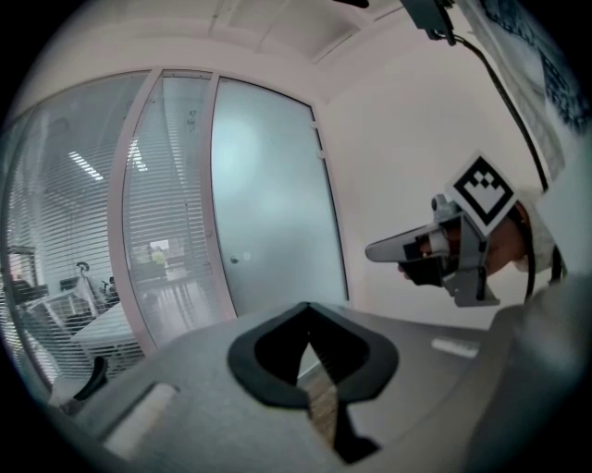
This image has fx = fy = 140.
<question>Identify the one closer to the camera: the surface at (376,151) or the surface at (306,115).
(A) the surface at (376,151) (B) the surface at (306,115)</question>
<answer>A</answer>
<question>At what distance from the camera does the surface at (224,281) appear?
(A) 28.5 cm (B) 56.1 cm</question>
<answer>B</answer>
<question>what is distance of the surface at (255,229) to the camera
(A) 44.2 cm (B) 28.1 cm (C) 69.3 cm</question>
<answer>C</answer>
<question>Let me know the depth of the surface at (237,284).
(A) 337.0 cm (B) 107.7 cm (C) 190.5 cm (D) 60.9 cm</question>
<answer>D</answer>
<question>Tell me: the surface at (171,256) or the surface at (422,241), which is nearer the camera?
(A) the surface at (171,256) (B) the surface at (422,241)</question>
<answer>B</answer>
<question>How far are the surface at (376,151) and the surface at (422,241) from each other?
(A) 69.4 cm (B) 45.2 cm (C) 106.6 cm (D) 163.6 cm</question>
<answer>C</answer>
